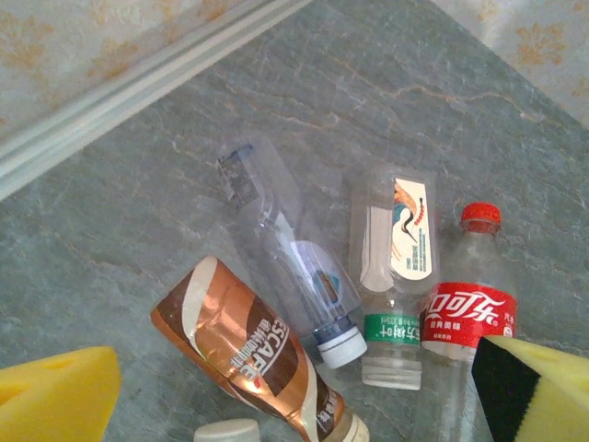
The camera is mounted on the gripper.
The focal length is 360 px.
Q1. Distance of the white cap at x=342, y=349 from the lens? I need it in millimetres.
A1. 243 mm.

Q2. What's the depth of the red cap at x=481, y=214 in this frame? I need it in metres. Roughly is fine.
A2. 0.30 m.

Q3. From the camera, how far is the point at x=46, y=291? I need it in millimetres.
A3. 255 mm.

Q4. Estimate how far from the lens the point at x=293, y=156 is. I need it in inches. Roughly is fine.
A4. 13 in.

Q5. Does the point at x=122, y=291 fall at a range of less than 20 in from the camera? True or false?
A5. True.

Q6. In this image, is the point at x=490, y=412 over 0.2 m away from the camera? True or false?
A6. False.

